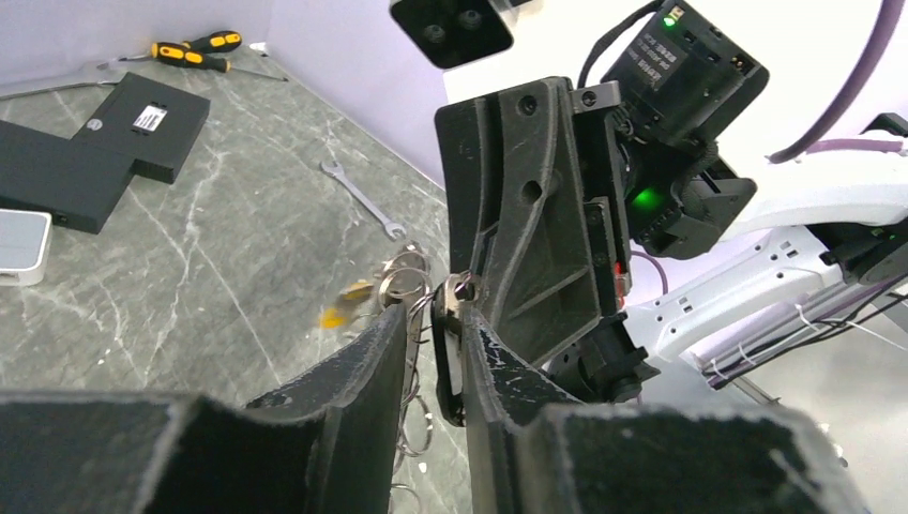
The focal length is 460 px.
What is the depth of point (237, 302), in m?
0.485
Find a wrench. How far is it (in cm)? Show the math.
Location: (395, 230)
Edges: (328, 164), (400, 236)
Size in pixels = √((400 − 328)² + (236 − 164)²) = 102 px
True size ≈ 15.8 cm
Depth = focal length × true size ÷ size in pixels = 460 × 15.8 ÷ 102 = 71.3 cm
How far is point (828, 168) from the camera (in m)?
0.341
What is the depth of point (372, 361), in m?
0.096
